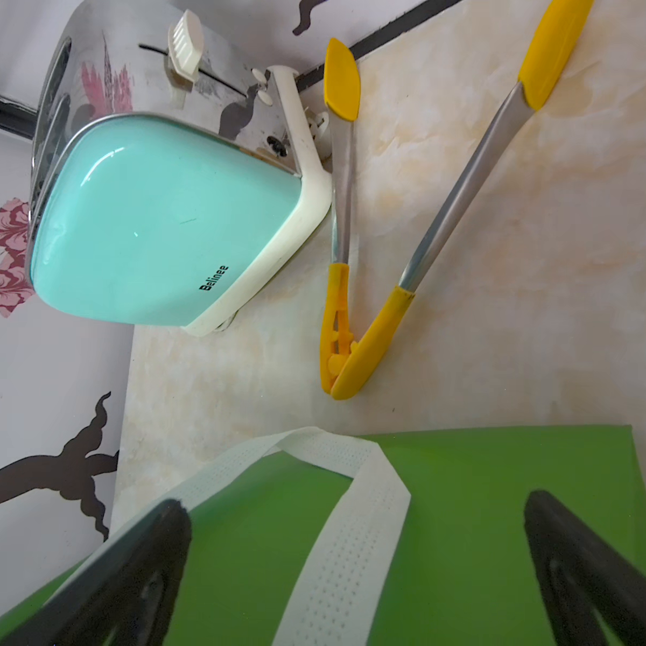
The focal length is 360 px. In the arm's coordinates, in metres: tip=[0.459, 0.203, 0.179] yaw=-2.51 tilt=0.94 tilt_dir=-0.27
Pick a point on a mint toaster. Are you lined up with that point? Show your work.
Mint toaster: at (183, 187)
Going straight down, the gripper lands at: (534, 455)
Error right in the picture ≈ -0.188 m
Error up in the picture ≈ 0.171 m
Picture right, in the arm's axes = (cos(yaw), sin(yaw)) = (cos(-2.51), sin(-2.51)) = (-0.807, -0.590)
Picture up, in the arm's axes = (-sin(yaw), cos(yaw)) = (0.590, -0.807)
Move = error right × picture right + error up × picture up = -0.188 × (-0.807, -0.590) + 0.171 × (0.590, -0.807) = (0.253, -0.027) m
Target = tip + move = (0.459, 0.203) + (0.253, -0.027) = (0.712, 0.176) m
Distance to move = √(0.253² + (-0.027)²) = 0.254 m
Lined up (within 0.02 m)? 0.254 ≥ 0.02, so no
